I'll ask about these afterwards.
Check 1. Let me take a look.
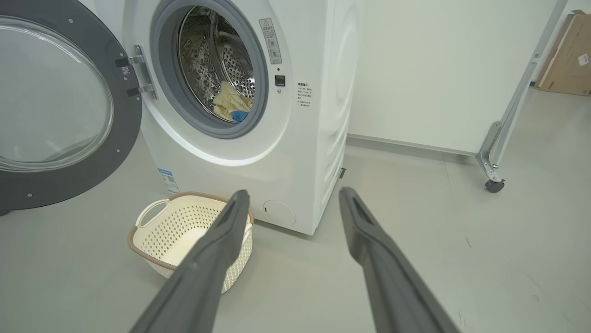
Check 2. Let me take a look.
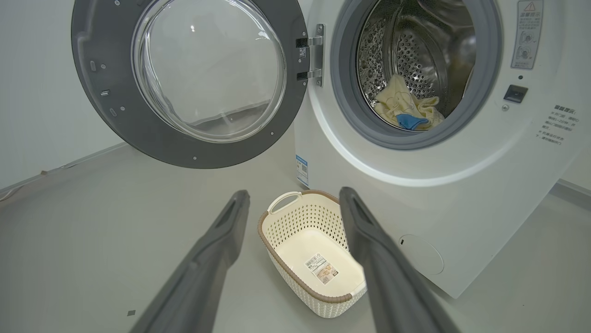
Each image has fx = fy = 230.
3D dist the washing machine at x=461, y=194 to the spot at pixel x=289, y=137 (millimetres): 887
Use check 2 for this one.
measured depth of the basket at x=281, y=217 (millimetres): 635
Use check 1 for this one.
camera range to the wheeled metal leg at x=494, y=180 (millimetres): 903
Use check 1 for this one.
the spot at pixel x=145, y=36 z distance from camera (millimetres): 553
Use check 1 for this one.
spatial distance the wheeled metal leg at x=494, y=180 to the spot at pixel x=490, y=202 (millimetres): 101
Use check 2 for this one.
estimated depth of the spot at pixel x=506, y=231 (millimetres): 367
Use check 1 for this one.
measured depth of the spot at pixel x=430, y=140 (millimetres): 1084
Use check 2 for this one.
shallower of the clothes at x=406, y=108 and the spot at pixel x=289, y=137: clothes at x=406, y=108
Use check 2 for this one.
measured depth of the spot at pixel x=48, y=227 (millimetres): 736
